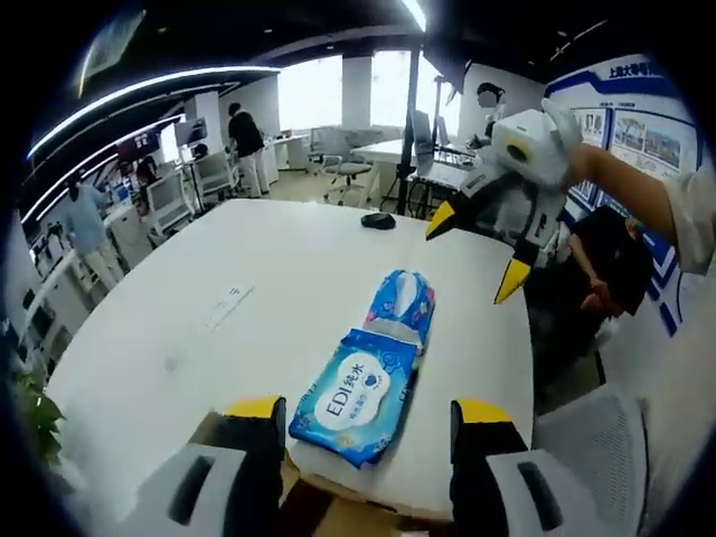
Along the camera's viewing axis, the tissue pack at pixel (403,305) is 354 mm out.
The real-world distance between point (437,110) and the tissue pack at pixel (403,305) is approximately 1618 mm.
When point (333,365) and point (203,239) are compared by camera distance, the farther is point (203,239).
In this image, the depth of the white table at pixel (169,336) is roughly 351 mm.
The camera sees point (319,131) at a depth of 3366 mm.
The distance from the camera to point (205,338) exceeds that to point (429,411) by 74 mm.
